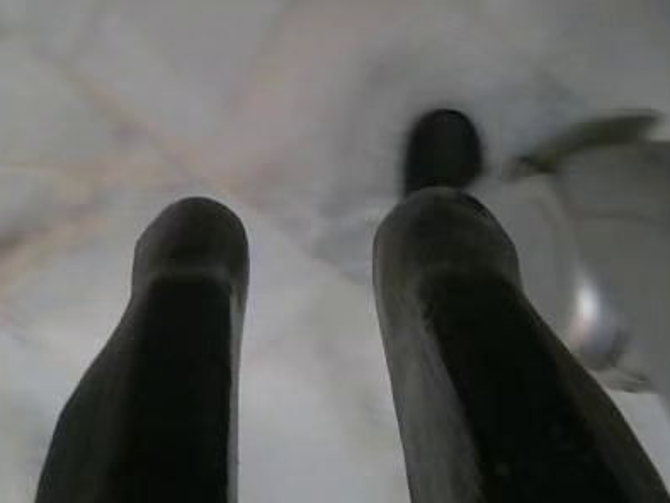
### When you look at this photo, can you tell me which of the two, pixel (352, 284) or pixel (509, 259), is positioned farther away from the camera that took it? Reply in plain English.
Pixel (352, 284) is the more distant one.

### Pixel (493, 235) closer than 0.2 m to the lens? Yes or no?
Yes

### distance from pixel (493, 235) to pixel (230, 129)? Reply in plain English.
Around 0.526 m.

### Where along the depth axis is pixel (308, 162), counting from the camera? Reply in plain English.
It's about 0.597 m away.

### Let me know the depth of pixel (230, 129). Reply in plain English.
Depth: 0.595 m.

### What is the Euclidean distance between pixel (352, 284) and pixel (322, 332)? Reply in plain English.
Approximately 0.051 m.

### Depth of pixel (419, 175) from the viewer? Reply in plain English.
Maybe 0.592 m.

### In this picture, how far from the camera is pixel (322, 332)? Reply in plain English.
Close to 0.631 m.

